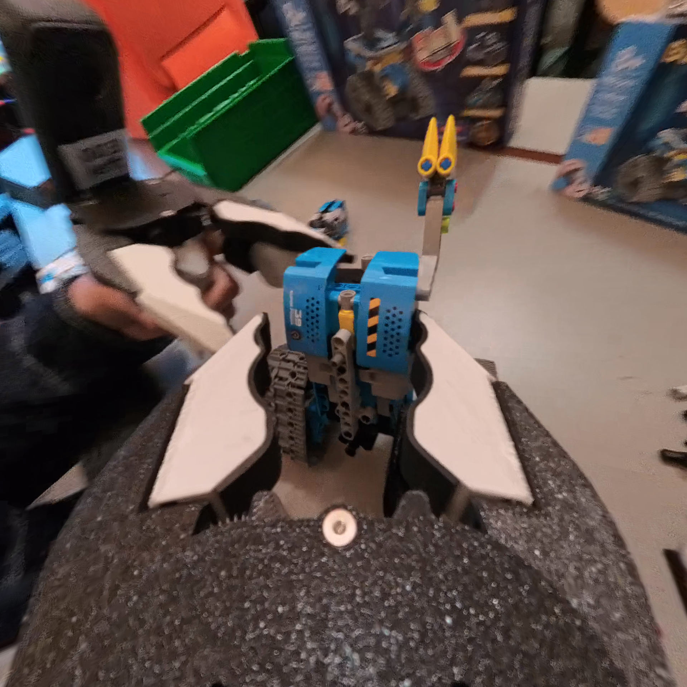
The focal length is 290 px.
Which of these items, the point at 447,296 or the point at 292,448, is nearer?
the point at 292,448

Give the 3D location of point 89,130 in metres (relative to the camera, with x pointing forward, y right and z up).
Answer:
(0.156, -0.137, 0.115)

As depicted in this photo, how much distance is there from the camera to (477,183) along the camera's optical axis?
357 millimetres

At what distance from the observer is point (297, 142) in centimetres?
53.5

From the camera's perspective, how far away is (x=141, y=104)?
57.3cm

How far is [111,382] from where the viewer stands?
29.5 centimetres

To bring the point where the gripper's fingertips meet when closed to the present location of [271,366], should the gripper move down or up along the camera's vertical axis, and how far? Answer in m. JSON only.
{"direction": "down", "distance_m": 0.031}

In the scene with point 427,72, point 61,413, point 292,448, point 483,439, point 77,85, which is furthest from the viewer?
point 427,72

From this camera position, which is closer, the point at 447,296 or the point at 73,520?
the point at 73,520

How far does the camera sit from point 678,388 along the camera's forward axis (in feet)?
0.65

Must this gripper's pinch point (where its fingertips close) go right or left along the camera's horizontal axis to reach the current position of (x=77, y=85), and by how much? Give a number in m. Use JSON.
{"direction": "left", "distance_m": 0.126}

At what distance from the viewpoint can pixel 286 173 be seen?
1.616 feet

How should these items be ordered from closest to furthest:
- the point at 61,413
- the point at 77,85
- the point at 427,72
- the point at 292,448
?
1. the point at 77,85
2. the point at 292,448
3. the point at 61,413
4. the point at 427,72

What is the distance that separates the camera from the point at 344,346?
129 mm

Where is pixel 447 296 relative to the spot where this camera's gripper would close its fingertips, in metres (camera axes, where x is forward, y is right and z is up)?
(0.138, 0.106, 0.033)

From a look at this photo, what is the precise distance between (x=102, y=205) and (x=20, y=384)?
0.21 m

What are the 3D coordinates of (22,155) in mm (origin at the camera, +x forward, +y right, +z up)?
(1075, -1197, 701)

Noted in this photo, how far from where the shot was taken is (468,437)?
7.2cm

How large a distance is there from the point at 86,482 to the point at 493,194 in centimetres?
52.8

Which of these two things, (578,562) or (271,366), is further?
(271,366)

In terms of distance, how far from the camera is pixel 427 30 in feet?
1.02

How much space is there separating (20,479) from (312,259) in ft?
1.24

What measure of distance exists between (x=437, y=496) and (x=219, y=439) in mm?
55

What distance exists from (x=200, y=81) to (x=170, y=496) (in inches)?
29.71

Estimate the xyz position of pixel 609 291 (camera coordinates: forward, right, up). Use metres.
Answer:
(0.248, 0.229, 0.045)

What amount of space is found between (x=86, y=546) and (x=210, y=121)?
0.53 metres

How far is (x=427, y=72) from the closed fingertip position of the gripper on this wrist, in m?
0.38
